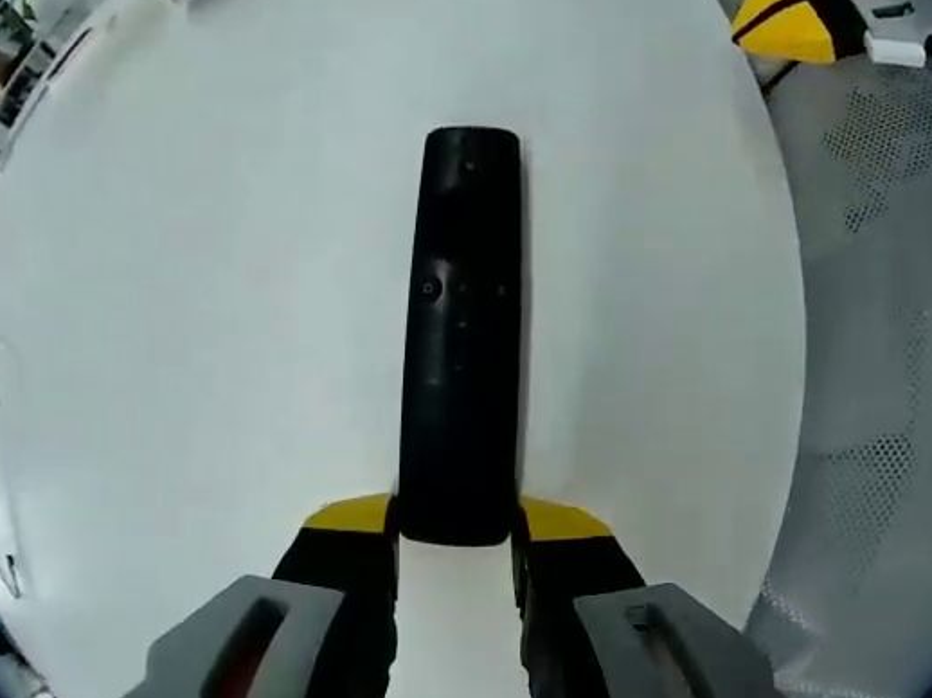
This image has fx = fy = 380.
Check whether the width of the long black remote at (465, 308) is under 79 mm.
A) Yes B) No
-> A
